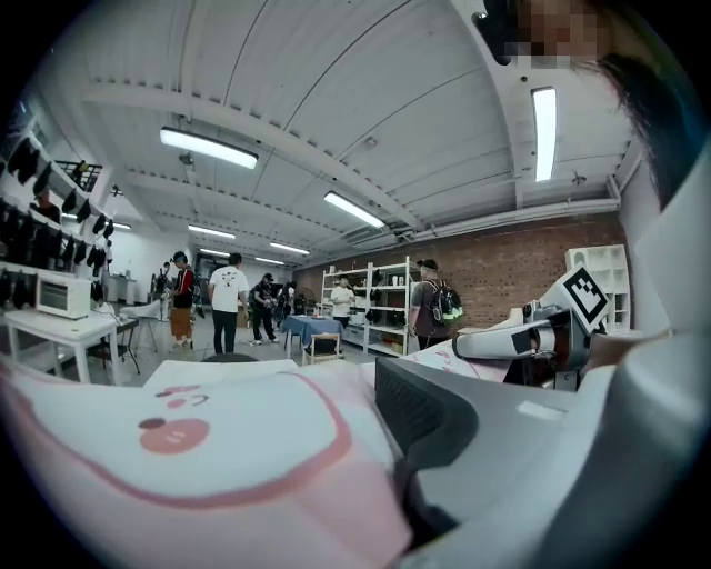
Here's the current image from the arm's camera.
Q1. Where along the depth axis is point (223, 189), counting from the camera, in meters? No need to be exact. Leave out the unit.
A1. 2.31

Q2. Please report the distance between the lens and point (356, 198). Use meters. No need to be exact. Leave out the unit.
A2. 2.74

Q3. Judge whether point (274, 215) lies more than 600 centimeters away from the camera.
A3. nope

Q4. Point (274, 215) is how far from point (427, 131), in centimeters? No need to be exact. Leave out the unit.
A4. 320

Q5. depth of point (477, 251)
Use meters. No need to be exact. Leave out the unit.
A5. 2.63

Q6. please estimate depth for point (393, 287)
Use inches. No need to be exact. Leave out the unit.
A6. 125

